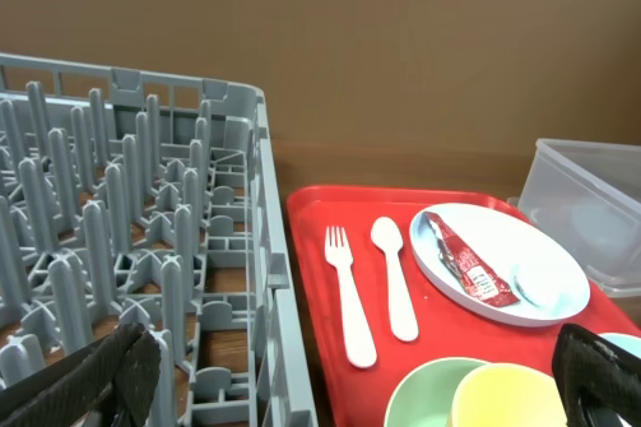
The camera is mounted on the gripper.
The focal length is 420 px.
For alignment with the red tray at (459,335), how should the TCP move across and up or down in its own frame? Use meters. 0.085 m to the right and 0.178 m down
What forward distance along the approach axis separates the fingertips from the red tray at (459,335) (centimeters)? 18.5 cm
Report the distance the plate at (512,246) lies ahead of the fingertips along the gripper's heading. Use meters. 0.323 m
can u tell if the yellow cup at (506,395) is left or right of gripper right
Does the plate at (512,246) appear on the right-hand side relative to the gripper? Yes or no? yes
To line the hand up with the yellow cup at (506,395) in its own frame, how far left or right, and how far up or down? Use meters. 0.074 m to the right and 0.103 m down
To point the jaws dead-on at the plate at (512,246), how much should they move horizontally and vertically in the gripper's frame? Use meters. 0.176 m to the right and 0.180 m down
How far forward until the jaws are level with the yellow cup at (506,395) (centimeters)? 6.8 cm
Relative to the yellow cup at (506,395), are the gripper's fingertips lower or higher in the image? higher
